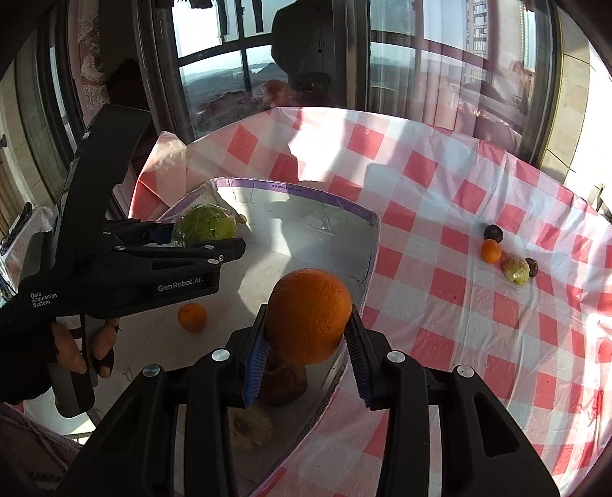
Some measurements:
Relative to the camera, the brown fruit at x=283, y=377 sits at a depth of 18.9 cm.
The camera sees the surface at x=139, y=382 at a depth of 5.6 cm.
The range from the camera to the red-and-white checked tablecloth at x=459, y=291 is 29.4 cm.
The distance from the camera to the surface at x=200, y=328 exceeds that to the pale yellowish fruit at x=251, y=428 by 9.6 cm.
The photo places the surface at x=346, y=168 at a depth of 41.6 cm.
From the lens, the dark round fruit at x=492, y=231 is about 34.2 cm away.
